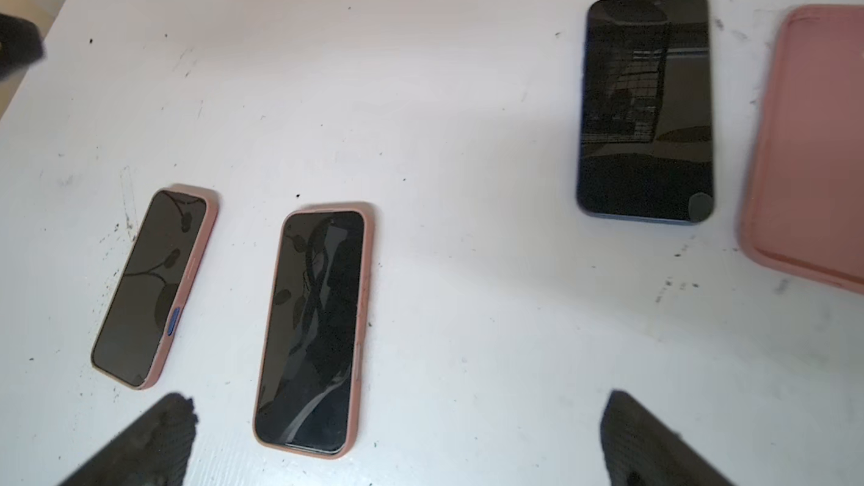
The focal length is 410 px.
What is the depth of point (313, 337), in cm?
27.9
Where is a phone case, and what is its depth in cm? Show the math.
Pixel: (850, 186)
Endpoints: (841, 287), (863, 6)
Size in the image = √((863 − 841)² + (287 − 6)²) = 282 px
Actual size ≈ 15.4 cm
Depth = focal length × actual size ÷ size in the image = 410 × 15.4 ÷ 282 = 22.4 cm
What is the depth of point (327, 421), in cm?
25.7
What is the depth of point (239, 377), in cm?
29.9
